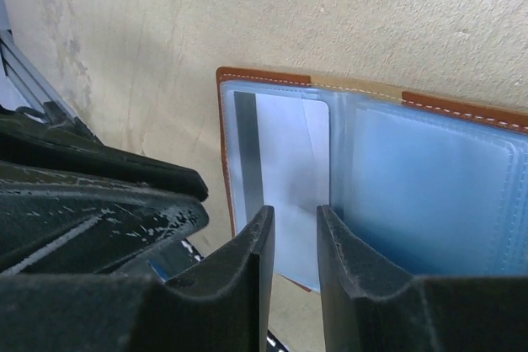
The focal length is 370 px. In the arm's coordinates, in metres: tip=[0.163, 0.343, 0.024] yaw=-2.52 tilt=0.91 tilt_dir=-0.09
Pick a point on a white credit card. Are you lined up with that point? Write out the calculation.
White credit card: pixel (292, 146)
Spot straight below the gripper: (311, 204)
Gap right in the picture ≈ -0.009 m
Gap up in the picture ≈ 0.024 m
Picture right, in the arm's axes = (cos(yaw), sin(yaw)) = (cos(-2.52), sin(-2.52)) = (-0.813, -0.582)
Picture up, in the arm's axes = (-sin(yaw), cos(yaw)) = (0.582, -0.813)
Move = gap right × picture right + gap up × picture up = -0.009 × (-0.813, -0.582) + 0.024 × (0.582, -0.813) = (0.021, -0.014) m
Target = tip + move = (0.163, 0.343) + (0.021, -0.014) = (0.184, 0.329) m
Distance to move = √(0.021² + (-0.014)²) = 0.025 m
Lined up (within 0.02 m)? 0.025 ≥ 0.02, so no
